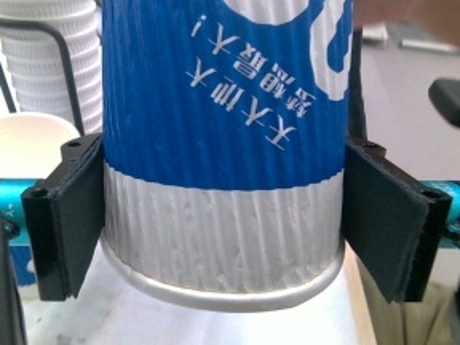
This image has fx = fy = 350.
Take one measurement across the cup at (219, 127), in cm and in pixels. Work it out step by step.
True size ≈ 5.6 cm
Edges: (104, 127), (345, 127)
Size in pixels = 345 - 104 = 241 px
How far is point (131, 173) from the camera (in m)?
0.079
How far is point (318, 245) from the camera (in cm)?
8.1
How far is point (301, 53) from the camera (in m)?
0.068
